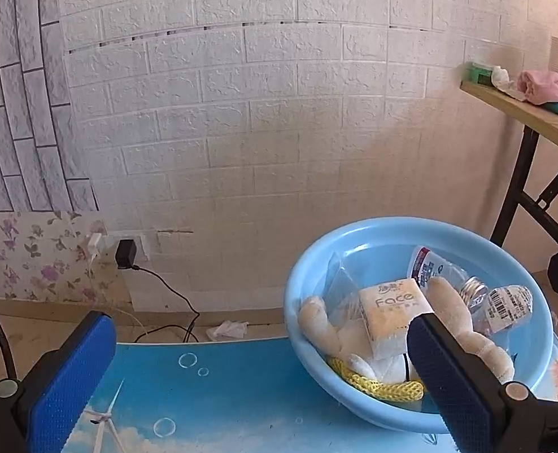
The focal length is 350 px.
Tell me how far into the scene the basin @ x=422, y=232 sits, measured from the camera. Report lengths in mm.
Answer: 375
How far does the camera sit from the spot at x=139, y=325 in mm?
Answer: 1006
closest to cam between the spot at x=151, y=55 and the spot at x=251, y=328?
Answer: spot at x=151, y=55
